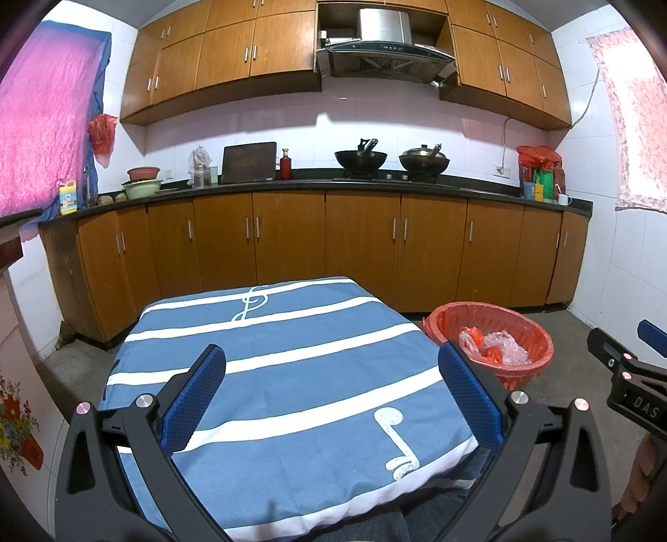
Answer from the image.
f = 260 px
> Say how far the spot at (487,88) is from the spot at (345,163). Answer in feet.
Around 3.7 feet, point to point.
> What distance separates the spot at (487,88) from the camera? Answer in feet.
Estimated at 3.7 feet.
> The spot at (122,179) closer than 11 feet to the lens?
Yes.
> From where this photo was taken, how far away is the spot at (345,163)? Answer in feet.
About 4.6 feet from the camera.
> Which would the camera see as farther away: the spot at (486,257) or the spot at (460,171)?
The more distant is the spot at (460,171).
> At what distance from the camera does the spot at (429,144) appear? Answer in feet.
5.3 feet or so.
